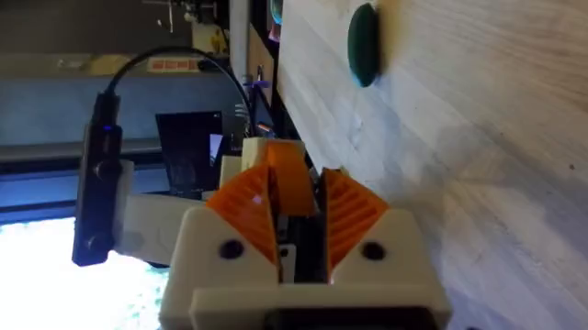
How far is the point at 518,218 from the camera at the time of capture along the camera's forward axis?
0.744 ft

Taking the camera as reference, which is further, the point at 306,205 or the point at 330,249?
the point at 306,205

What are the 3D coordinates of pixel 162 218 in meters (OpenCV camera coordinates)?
(-0.118, 0.051, 0.291)

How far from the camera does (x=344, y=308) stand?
10.9 centimetres

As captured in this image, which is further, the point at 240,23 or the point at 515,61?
the point at 240,23

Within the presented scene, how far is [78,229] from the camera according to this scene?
0.278 metres

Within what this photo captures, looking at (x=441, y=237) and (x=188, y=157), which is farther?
(x=188, y=157)

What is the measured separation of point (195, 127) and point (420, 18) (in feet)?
6.230

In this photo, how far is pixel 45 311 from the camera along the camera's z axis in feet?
8.728

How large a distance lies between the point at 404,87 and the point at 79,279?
3.337 m

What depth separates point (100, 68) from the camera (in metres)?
3.148

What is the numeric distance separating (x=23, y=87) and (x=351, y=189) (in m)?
3.420

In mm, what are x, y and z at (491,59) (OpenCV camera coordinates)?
(137, -72, 237)

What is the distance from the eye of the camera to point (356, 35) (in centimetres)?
37.8

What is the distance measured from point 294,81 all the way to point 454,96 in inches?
19.11

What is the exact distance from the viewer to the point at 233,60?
2.911m

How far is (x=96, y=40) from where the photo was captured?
19.074 feet

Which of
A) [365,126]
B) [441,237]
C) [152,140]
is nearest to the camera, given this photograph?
[441,237]

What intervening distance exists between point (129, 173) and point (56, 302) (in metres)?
3.206

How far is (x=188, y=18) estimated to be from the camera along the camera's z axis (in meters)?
6.088

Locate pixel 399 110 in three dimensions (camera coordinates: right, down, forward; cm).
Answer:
(10.6, -5.2, 35.2)

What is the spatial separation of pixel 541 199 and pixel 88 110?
136.65 inches

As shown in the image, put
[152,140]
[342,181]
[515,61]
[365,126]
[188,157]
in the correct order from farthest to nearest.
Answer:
[152,140], [188,157], [365,126], [515,61], [342,181]
